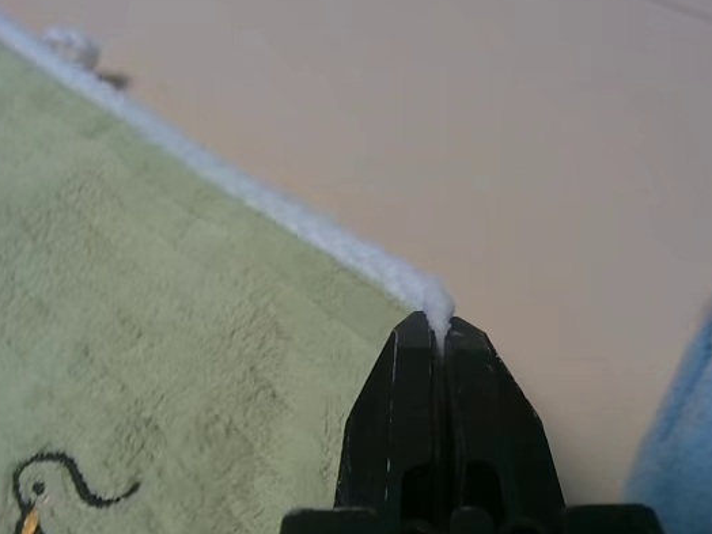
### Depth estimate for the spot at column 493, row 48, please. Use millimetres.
~250 millimeters

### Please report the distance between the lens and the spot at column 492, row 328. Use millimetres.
~161 millimeters

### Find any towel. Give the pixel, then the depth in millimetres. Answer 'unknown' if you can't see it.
column 152, row 325, 144 millimeters

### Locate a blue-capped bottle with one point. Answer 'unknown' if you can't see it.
unknown

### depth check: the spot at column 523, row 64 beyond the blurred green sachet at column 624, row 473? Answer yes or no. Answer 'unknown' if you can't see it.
unknown

